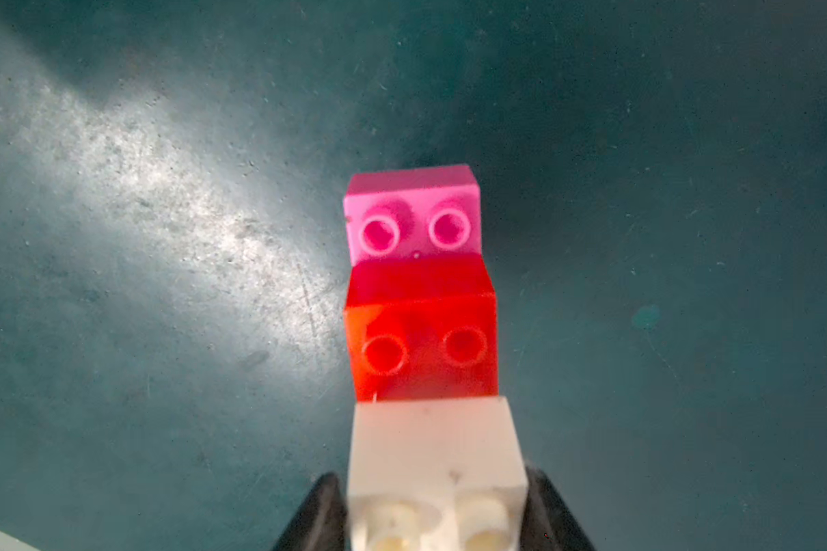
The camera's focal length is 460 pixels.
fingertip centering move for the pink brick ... 2 millimetres to the left; 44 millimetres up
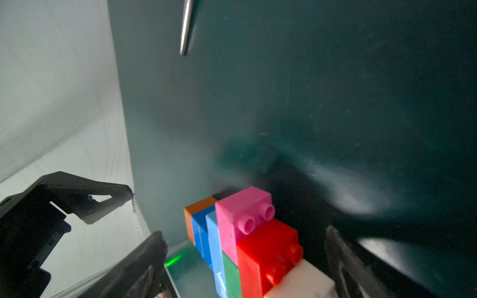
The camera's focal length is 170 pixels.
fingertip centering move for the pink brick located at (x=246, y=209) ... 2 millimetres to the right; 15 millimetres up
